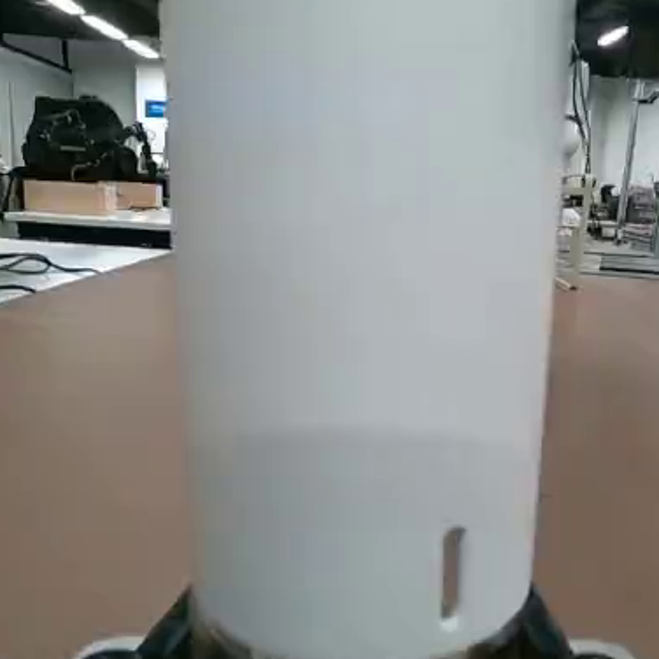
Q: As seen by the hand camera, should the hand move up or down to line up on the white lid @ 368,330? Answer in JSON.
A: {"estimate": "up"}
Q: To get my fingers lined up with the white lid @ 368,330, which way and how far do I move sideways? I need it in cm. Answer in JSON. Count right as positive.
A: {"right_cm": 0.5}
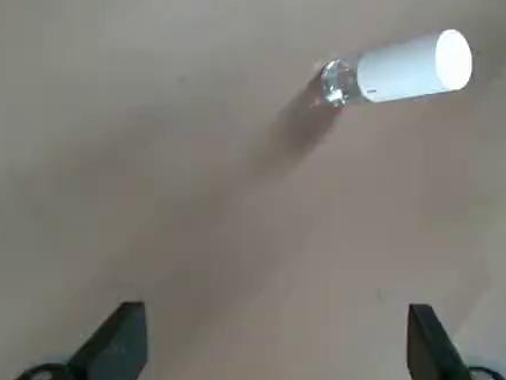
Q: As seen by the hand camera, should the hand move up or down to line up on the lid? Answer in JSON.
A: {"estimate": "up"}
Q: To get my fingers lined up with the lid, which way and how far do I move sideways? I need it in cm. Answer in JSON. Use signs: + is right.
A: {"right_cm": 15.2}
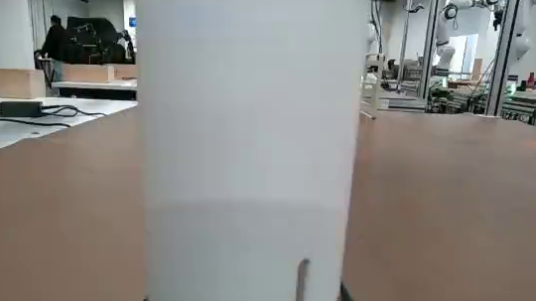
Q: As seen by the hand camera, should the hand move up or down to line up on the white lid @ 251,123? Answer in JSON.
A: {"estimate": "up"}
